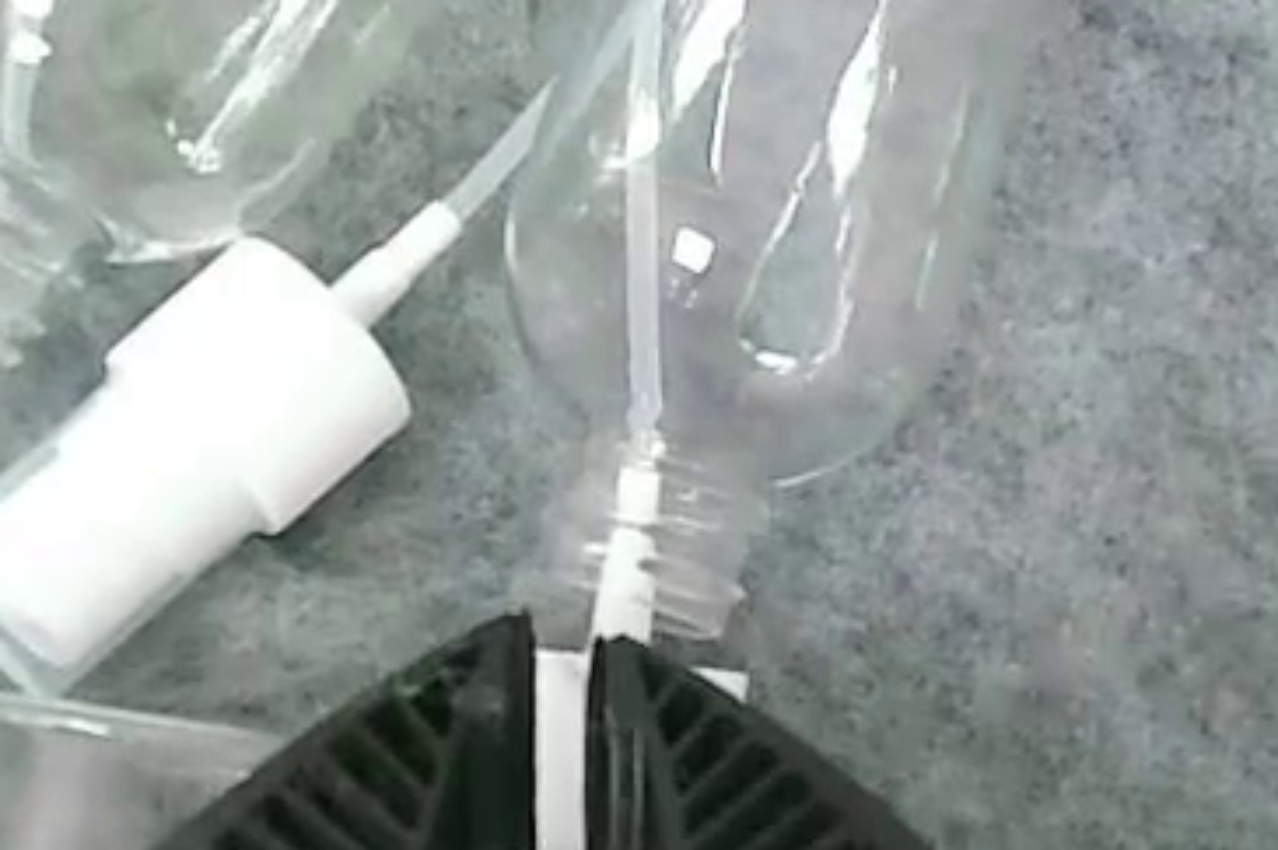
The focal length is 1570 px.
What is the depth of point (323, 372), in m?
0.142
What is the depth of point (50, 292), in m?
0.158
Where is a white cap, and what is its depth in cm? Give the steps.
Location: (250, 393)
Opposite edges: (94, 400), (224, 551)
Size in the image = √((224 - 94)² + (551 - 400)²) = 199 px
Real size ≈ 1.7 cm
Depth = focal length · real size / size in the image = 1570 · 1.7 / 199 = 13.4 cm
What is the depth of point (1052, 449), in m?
0.169
